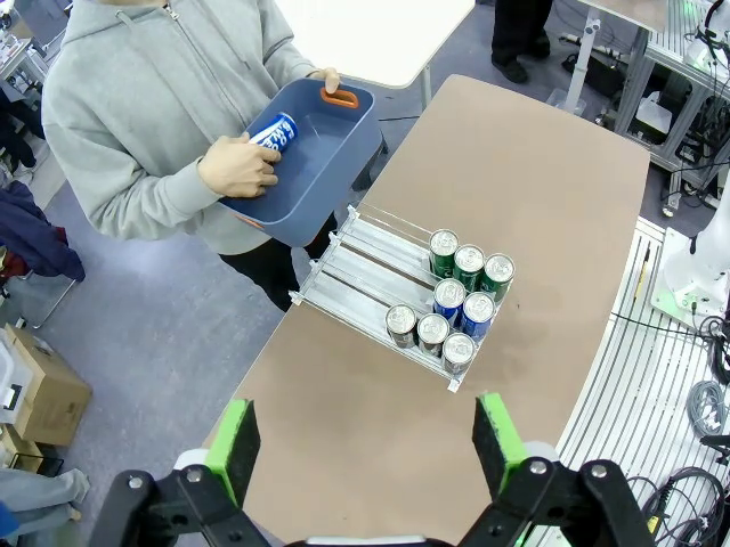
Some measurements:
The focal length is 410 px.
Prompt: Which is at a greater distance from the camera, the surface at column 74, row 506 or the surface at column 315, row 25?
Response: surface at column 74, row 506

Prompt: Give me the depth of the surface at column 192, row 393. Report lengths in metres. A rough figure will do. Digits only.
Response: 1.7

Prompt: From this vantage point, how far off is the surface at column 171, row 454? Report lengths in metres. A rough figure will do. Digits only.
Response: 1.6

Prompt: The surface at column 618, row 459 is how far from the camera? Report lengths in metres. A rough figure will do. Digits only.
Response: 0.7

